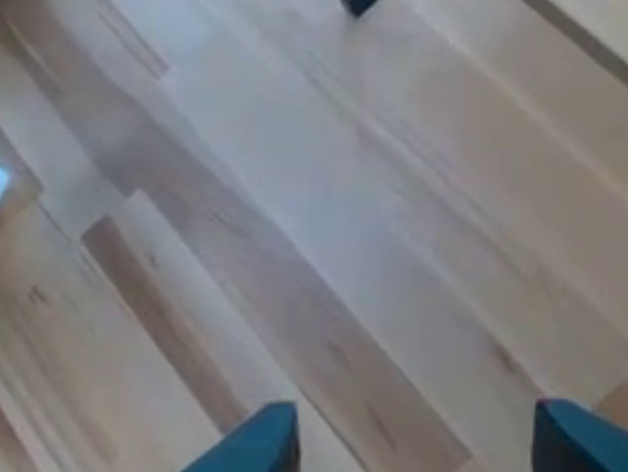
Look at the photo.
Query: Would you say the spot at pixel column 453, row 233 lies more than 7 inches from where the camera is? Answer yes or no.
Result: yes
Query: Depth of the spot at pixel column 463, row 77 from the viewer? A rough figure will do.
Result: 42 centimetres
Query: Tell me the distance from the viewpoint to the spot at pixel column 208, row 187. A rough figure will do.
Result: 44 centimetres
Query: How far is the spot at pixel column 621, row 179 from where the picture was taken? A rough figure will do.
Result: 38 centimetres
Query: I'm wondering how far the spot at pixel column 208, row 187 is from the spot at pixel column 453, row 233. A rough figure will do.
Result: 14 centimetres
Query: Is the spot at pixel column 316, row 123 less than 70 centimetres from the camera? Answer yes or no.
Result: yes
